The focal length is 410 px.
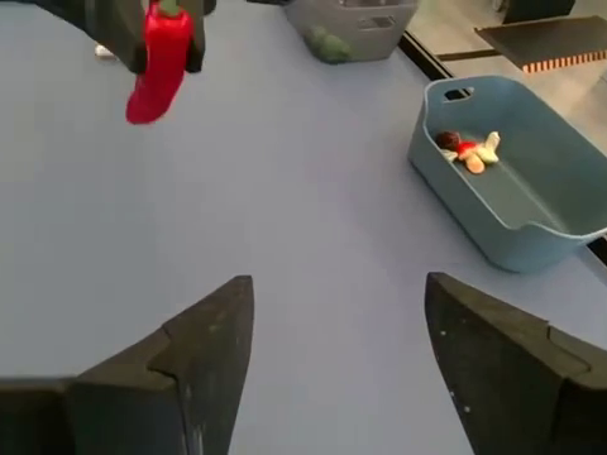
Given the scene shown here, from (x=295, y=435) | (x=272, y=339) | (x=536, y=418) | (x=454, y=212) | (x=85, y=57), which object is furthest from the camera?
(x=85, y=57)

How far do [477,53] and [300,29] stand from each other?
2821 millimetres

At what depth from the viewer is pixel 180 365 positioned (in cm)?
6.1

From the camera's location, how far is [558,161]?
17.46 inches

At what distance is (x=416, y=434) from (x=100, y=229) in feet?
0.956

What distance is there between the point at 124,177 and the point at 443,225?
31.3cm

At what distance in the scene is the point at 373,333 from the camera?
1.084 feet

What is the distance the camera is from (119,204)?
0.352 metres

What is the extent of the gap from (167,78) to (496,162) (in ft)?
1.473

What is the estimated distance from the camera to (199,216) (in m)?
0.363

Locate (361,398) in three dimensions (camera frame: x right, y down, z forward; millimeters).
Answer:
(42, 124, 297)

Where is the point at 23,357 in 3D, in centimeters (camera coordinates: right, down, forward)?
(-18.7, 8.6, 26.6)

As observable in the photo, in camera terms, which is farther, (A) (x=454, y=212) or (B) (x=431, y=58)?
(B) (x=431, y=58)

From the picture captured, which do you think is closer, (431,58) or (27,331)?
(27,331)

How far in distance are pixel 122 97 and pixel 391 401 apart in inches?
15.52

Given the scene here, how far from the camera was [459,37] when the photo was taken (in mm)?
3002

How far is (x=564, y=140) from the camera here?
1.431ft

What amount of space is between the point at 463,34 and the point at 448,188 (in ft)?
10.355

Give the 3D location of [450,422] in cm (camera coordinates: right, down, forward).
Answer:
(10.8, 14.3, 30.0)

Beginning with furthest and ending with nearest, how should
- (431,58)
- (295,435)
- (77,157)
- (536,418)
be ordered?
(431,58) → (77,157) → (295,435) → (536,418)

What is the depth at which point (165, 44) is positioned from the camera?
12.3 centimetres

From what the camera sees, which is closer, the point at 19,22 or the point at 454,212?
the point at 454,212

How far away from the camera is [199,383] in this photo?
65 millimetres
